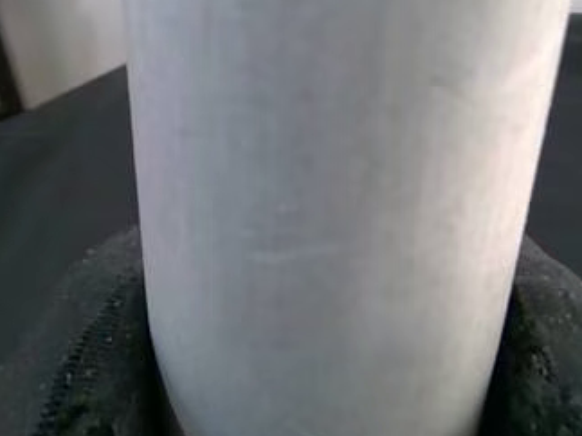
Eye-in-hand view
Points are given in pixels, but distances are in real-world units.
Question: How distant is the spot at x=36, y=146 from the spot at x=429, y=418? A rough figure will do.
Answer: 37 cm

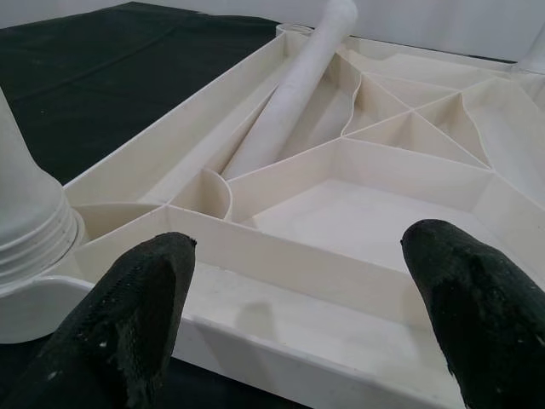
Question: How distant is the spot at x=438, y=288 from the spot at x=237, y=138? A rough figure will do.
Answer: 17 cm

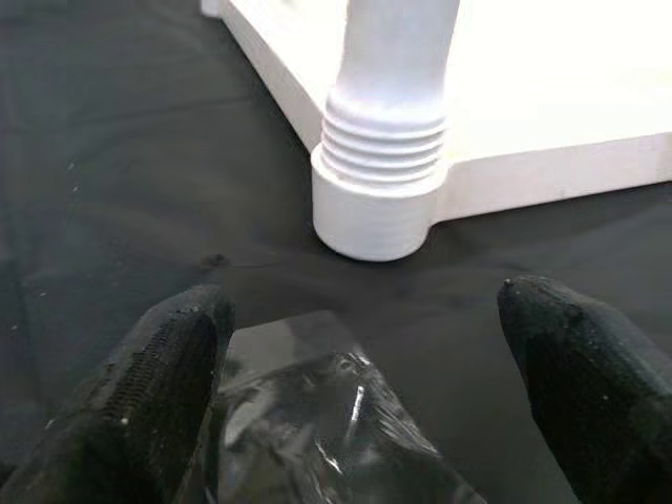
Question: How distant is the spot at x=272, y=139 from the spot at x=211, y=142? A rough figure will do.
Answer: 4 cm

